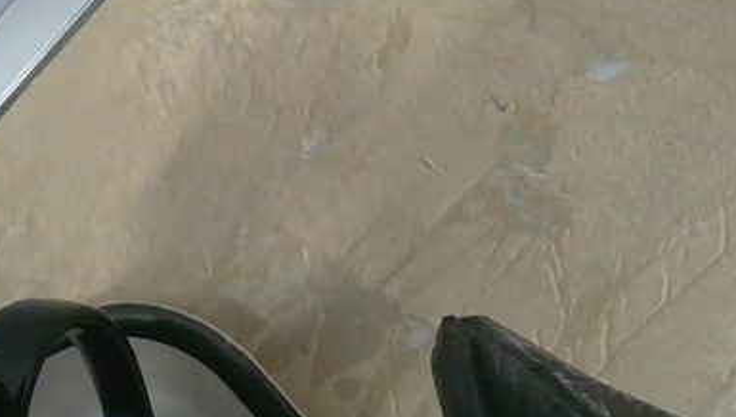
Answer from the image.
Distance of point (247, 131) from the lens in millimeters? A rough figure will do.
211 millimetres.
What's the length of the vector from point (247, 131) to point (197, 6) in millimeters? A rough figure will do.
37 millimetres.
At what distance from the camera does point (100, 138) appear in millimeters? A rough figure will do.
217 millimetres.
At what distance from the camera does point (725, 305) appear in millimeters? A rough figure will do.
193 millimetres.
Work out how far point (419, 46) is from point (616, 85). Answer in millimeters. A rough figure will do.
46 millimetres.
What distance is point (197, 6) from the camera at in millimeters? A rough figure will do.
215 millimetres.
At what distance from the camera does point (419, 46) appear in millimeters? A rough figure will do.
206 millimetres.
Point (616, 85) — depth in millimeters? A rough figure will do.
198 millimetres.
